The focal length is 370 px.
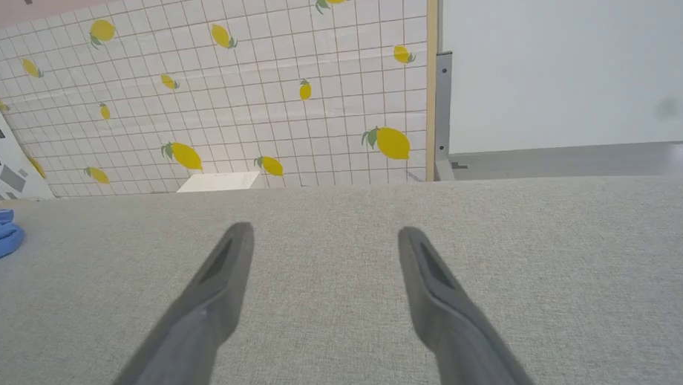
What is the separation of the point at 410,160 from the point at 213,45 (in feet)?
1.859

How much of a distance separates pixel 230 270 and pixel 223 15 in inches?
35.09

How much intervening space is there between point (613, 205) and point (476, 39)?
2.365 feet

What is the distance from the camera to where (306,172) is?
1.023 m

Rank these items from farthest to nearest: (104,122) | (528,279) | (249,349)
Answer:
1. (104,122)
2. (528,279)
3. (249,349)

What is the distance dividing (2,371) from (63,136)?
104.7 cm

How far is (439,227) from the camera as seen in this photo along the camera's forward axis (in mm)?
362

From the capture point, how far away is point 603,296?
0.271 m

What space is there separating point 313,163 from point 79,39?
693 millimetres

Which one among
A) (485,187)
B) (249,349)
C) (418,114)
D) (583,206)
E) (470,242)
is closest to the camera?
(249,349)

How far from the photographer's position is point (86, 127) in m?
1.035

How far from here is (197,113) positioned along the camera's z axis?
0.968 metres

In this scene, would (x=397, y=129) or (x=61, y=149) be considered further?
(x=61, y=149)

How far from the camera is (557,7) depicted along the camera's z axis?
909mm

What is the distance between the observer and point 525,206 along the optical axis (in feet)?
1.260

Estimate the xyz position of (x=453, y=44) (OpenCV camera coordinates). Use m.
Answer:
(0.292, -0.383, 0.979)

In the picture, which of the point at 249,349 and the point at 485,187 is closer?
the point at 249,349

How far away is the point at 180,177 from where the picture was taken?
108.9 cm

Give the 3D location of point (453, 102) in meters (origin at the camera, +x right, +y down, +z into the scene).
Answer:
(0.315, -0.250, 1.056)

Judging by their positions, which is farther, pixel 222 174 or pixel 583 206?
pixel 222 174

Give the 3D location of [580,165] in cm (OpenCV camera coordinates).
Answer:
(69.3, -7.8, 110.7)

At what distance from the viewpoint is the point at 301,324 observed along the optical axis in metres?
0.271

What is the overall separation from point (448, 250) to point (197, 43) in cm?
81.3
